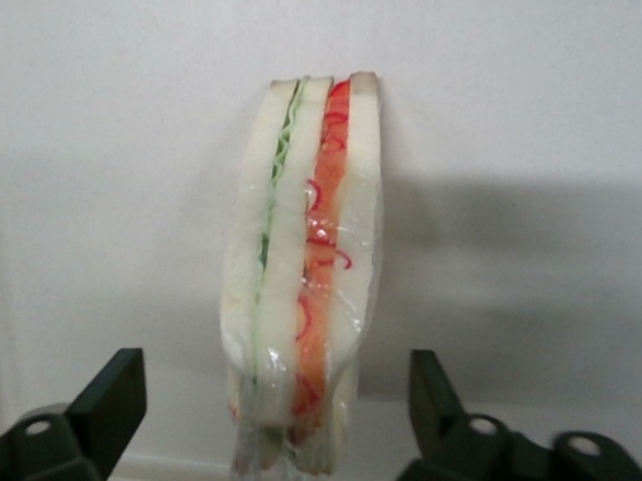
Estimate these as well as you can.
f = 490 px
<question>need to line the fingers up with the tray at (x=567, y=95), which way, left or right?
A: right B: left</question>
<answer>A</answer>
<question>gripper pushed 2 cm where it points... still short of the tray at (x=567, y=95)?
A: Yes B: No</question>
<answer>A</answer>
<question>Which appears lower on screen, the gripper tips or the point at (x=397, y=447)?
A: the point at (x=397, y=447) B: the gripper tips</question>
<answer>A</answer>
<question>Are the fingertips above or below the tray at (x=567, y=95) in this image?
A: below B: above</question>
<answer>A</answer>
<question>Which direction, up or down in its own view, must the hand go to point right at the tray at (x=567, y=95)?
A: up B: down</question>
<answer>A</answer>
